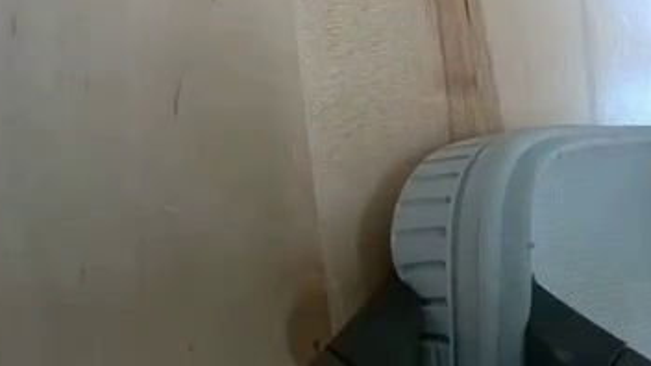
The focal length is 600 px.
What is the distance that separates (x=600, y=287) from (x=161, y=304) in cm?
9.4

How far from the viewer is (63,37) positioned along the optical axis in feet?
0.257

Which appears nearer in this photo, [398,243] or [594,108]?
[398,243]

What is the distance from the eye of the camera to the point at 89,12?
80 mm

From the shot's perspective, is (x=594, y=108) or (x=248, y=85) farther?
(x=594, y=108)

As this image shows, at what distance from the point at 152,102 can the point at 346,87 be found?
0.105 ft

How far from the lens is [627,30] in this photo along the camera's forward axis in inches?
6.02

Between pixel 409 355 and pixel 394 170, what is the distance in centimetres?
4.1

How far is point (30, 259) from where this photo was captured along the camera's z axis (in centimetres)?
7.6

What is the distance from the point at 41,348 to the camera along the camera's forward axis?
0.077 metres

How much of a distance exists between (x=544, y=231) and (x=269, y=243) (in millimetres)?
60

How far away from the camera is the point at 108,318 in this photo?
81 millimetres

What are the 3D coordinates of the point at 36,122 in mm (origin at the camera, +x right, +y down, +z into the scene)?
(-34, -7, 76)

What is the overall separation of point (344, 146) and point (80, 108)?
0.040 metres

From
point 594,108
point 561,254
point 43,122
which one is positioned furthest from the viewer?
point 594,108

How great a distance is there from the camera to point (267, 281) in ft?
0.306

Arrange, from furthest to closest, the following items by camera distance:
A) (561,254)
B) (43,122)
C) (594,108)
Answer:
(594,108)
(561,254)
(43,122)

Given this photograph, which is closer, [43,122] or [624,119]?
[43,122]

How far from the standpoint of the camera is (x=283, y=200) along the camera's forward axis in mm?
95

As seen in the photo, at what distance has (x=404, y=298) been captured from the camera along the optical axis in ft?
0.292

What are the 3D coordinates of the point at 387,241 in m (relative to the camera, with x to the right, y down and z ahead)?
(0.011, 0.010, 0.106)

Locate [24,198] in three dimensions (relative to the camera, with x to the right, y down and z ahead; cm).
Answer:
(-3.5, 0.2, 7.6)

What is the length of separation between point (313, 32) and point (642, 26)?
0.110 meters
